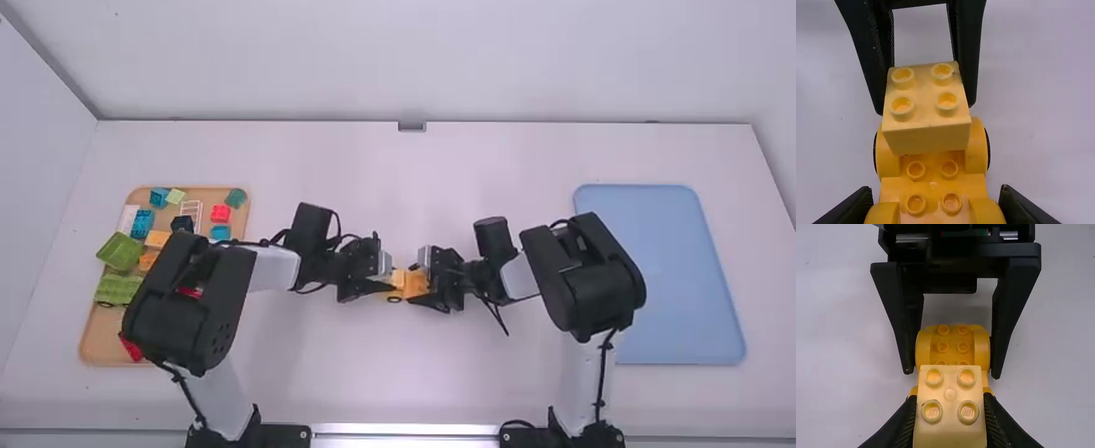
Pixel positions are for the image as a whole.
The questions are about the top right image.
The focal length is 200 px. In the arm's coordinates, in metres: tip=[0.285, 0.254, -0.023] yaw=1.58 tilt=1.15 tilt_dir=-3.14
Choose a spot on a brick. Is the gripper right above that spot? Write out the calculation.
Brick: at (925, 114)
Where the gripper would land: (935, 196)
Offset right in the picture ≈ -0.003 m
Offset up in the picture ≈ 0.015 m
Picture right, in the arm's axes = (cos(yaw), sin(yaw)) = (cos(1.58), sin(1.58)) = (-0.009, 1.000)
Picture up, in the arm's axes = (-sin(yaw), cos(yaw)) = (-1.000, -0.009)
Move = offset right × picture right + offset up × picture up = -0.003 × (-0.009, 1.000) + 0.015 × (-1.000, -0.009) = (-0.015, -0.003) m
New position = tip + move = (0.285, 0.254) + (-0.015, -0.003) = (0.270, 0.251) m
Distance to move = √((-0.015)² + (-0.003)²) = 0.015 m
Lined up (within 0.02 m)? 0.015 < 0.02, so yes
